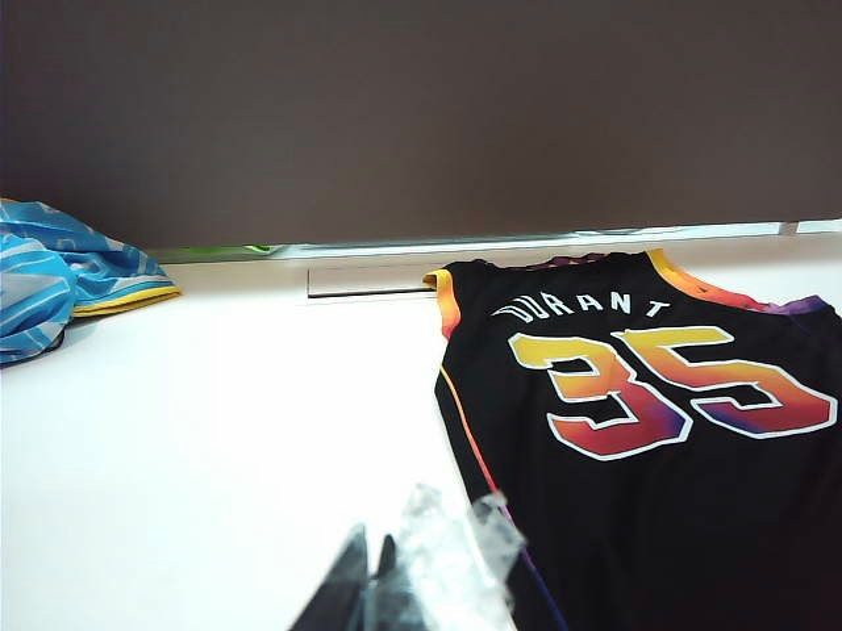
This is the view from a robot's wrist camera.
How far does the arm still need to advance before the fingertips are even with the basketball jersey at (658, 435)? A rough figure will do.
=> Around 0.25 m forward.
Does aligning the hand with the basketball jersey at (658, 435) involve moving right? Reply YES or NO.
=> YES
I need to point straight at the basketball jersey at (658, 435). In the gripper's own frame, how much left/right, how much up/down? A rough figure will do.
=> Move the gripper 0.16 m right and 0.19 m down.
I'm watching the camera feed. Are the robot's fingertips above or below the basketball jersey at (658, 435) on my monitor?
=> In the image, the robot's fingertips are below the basketball jersey at (658, 435).
